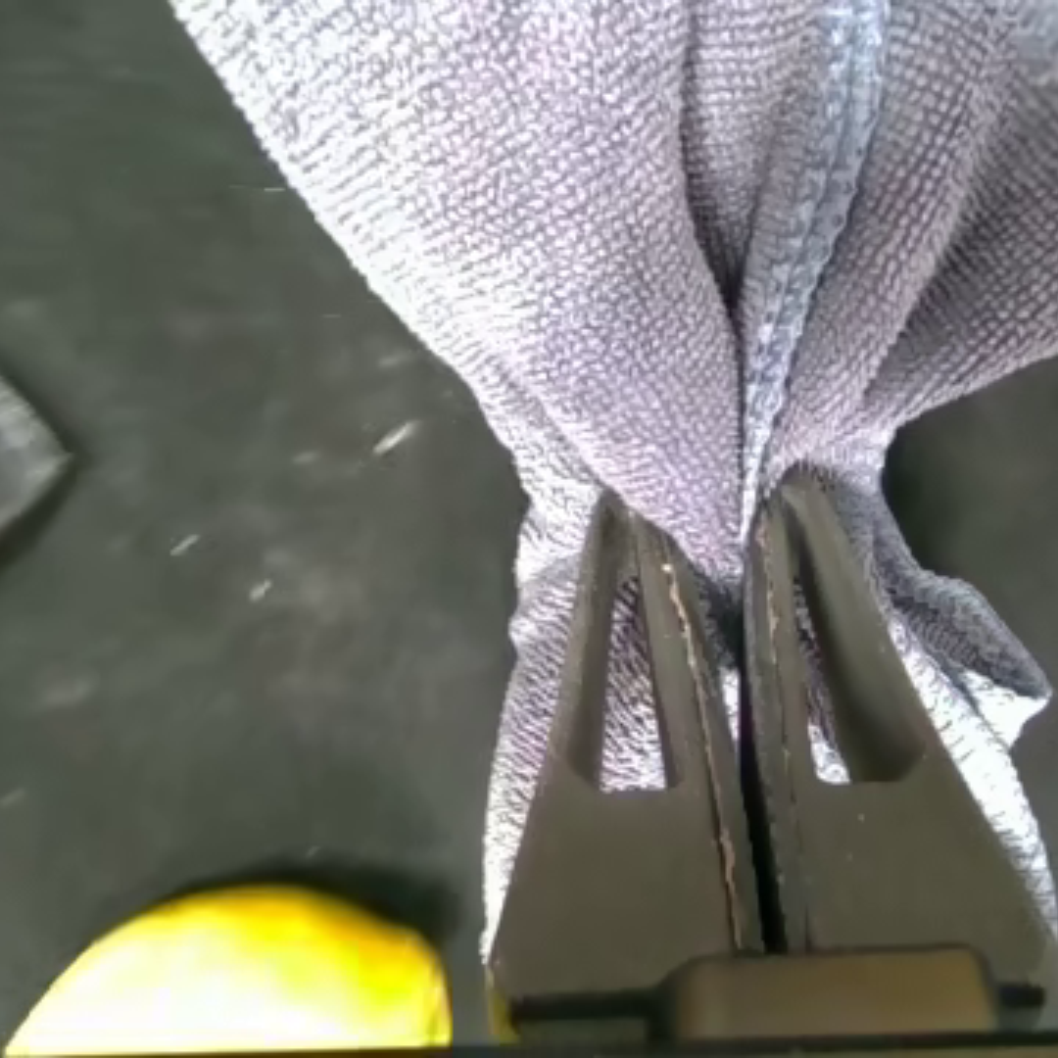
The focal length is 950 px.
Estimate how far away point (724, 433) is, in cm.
11.0
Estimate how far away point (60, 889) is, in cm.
17.3
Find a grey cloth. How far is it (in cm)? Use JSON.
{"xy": [730, 221], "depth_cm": 10.8}
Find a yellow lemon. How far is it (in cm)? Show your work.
Pixel: (260, 968)
Edges: (67, 973), (437, 963)
Apparent span = √((437 - 67)² + (973 - 963)²) = 370 px
Actual span ≈ 6.4 cm
Distance = focal length × actual span / apparent span = 950 × 6.4 / 370 = 16.4 cm
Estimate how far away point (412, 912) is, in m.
0.187
